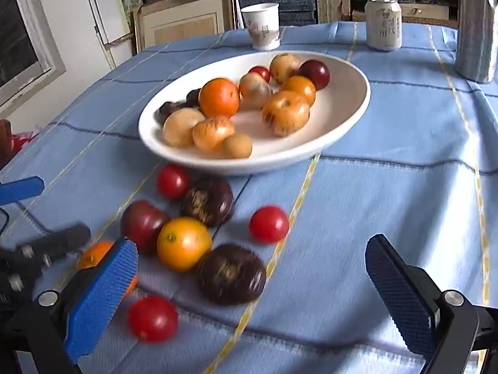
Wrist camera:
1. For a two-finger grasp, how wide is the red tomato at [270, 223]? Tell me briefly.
Somewhere near 27 millimeters.
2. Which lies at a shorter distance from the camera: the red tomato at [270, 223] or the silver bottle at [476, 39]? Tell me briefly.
That would be the red tomato.
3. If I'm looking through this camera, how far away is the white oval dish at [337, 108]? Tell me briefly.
About 296 millimeters from the camera.
